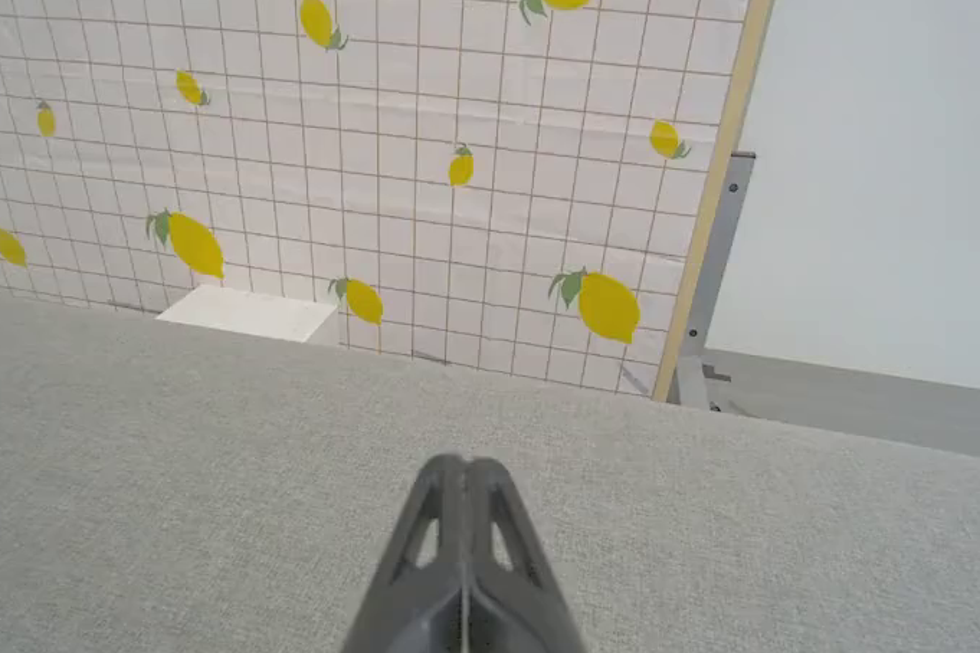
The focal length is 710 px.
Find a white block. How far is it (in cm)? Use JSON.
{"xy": [307, 314], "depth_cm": 101.0}
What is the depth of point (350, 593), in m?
0.280
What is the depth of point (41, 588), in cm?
27.7
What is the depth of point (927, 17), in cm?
82.3
